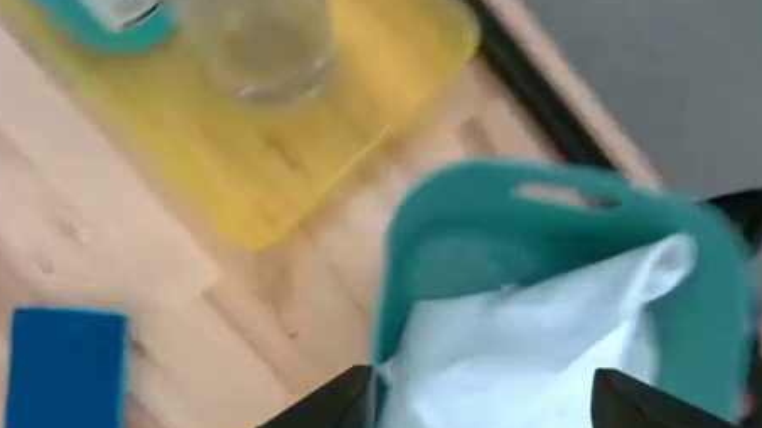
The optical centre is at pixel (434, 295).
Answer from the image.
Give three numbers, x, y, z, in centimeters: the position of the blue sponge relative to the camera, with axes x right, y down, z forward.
[-22.1, 2.7, 32.9]

